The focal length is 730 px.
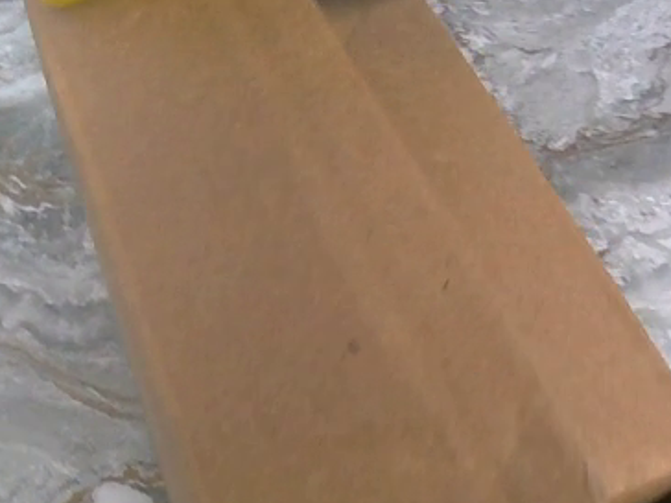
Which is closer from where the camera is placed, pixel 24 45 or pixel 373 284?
pixel 373 284

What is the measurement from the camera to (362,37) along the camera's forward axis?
0.141 meters

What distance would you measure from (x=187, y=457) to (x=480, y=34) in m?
0.350

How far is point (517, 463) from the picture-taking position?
2.94 inches

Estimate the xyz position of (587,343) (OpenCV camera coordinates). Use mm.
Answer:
(39, 14, 108)

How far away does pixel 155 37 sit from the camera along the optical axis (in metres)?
0.120

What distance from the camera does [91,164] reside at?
0.116m

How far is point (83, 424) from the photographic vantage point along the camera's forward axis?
0.886ft

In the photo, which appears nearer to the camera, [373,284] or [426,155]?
[373,284]

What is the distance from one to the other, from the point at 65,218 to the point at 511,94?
0.221 meters

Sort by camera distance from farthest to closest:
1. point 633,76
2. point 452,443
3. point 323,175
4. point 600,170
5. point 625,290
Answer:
1. point 633,76
2. point 600,170
3. point 625,290
4. point 323,175
5. point 452,443

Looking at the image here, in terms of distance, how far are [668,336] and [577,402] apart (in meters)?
0.212

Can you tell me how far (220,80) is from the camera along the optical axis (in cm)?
11.2

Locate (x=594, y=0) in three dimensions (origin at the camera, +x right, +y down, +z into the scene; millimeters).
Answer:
(147, -142, 412)

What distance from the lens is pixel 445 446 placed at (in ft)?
0.257

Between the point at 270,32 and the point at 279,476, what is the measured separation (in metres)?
0.066

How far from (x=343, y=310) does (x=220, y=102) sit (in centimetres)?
4.0

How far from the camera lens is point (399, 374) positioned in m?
0.083

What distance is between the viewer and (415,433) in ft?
0.263

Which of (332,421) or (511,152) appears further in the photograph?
(511,152)

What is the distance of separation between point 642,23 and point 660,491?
1.200 ft

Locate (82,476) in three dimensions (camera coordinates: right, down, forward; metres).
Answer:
(-0.090, 0.080, 0.259)

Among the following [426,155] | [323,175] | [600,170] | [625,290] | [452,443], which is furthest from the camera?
[600,170]
